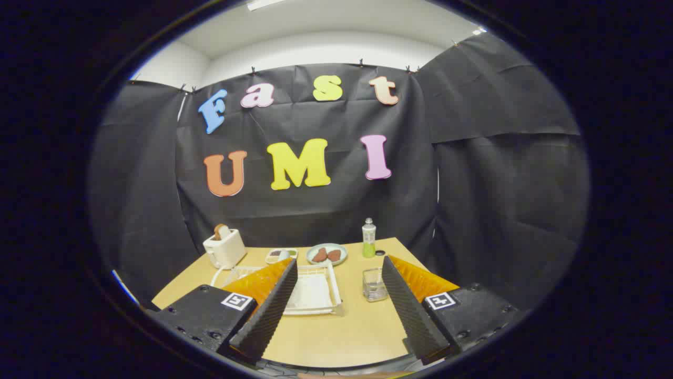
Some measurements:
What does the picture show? A two-fingered gripper reaches toward a table with a toaster, a plate of food, a tray, a bottle and a clear glass, in front of a black curtain with colorful letters.
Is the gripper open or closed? It is open.
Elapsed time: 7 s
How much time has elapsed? 7 seconds have elapsed.
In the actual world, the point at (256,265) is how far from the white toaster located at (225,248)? 6.9 inches
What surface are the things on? A light wooden table.
